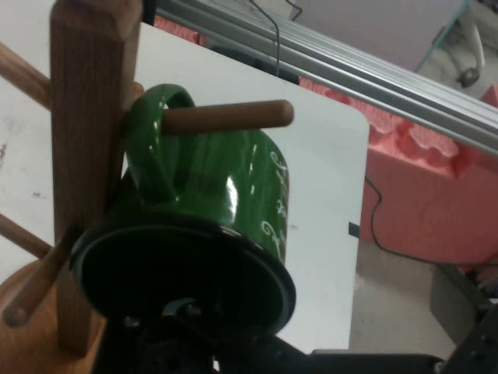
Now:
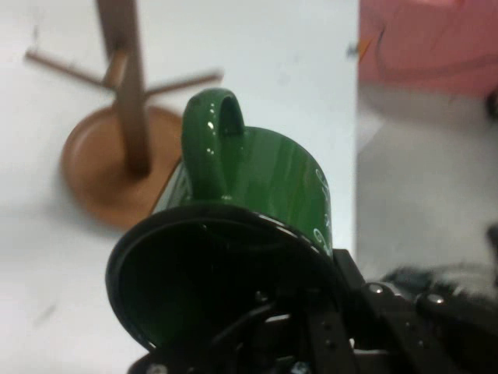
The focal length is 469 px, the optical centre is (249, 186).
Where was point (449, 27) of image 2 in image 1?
[441, 197]
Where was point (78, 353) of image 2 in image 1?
out of view
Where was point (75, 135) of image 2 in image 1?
[11, 290]
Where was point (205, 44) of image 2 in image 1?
hidden
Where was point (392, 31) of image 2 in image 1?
[384, 190]
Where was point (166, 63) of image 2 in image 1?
hidden
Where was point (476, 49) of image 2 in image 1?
[466, 223]
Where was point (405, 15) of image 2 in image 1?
[399, 178]
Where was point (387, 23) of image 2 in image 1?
[380, 182]
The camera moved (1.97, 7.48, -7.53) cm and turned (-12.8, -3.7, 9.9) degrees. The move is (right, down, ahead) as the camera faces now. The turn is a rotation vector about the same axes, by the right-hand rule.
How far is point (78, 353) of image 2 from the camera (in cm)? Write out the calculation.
In image 1: out of view, so can't triangulate
Depth ≈ 40.5 cm
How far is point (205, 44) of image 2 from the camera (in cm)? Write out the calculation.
In image 1: hidden, so can't triangulate
Depth ≈ 56.9 cm
